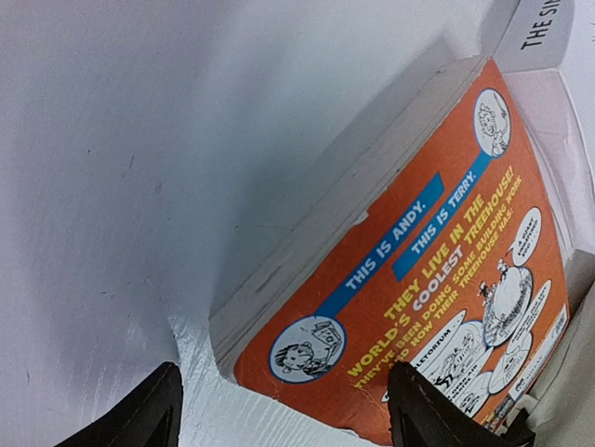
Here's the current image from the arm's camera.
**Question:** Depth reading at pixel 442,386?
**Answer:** Looks like 107mm.

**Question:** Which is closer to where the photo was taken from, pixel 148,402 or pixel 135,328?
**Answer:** Pixel 148,402.

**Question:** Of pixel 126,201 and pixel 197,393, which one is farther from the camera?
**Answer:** I'd go with pixel 197,393.

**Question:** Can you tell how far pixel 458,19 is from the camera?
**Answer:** Approximately 104mm.

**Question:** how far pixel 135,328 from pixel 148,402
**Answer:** My estimate is 33mm.

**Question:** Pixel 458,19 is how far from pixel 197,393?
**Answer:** Estimated: 187mm.

